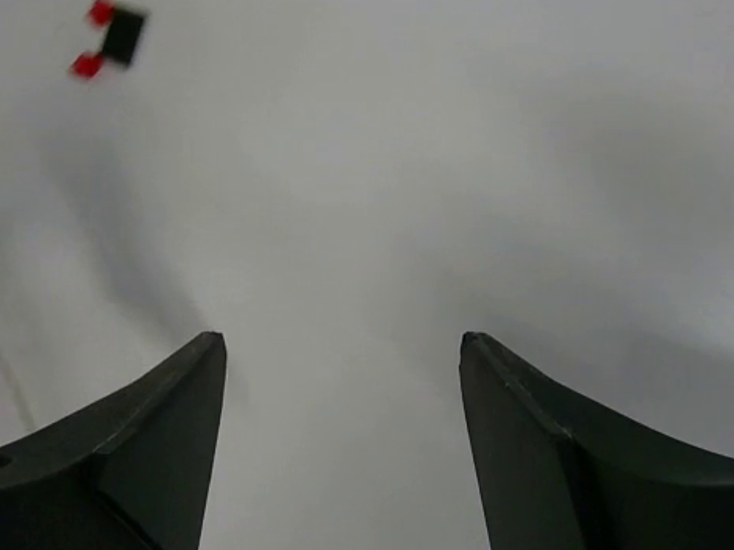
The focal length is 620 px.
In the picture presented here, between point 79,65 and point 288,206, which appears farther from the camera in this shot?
point 79,65

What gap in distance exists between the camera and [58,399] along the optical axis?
0.514 meters

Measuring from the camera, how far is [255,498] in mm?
379

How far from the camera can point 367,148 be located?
1.155 ft

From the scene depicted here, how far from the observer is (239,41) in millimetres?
421

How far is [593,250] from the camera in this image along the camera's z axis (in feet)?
0.905

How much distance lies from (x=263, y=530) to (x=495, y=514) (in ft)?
0.953

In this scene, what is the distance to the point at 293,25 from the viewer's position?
0.394 m

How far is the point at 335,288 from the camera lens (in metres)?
0.357

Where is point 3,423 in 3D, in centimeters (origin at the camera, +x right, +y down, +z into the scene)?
(-33.1, 13.5, 55.5)

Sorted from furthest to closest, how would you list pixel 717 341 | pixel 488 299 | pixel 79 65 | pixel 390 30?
1. pixel 79 65
2. pixel 390 30
3. pixel 488 299
4. pixel 717 341

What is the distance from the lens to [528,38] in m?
0.300

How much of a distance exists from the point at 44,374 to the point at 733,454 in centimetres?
51.0

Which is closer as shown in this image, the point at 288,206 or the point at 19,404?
the point at 288,206

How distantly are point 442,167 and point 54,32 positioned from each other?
0.459 metres

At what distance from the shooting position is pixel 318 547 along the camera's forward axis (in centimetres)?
34.9

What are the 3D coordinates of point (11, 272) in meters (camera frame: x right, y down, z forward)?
(-0.339, -0.002, 0.579)

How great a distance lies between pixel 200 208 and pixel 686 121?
304mm

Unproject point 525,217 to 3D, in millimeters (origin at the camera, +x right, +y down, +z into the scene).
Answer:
(75, -27, 295)

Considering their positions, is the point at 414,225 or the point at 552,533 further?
the point at 414,225

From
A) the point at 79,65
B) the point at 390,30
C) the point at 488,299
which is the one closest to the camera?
the point at 488,299

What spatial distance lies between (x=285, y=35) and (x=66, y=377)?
331 mm

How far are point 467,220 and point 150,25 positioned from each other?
1.088ft
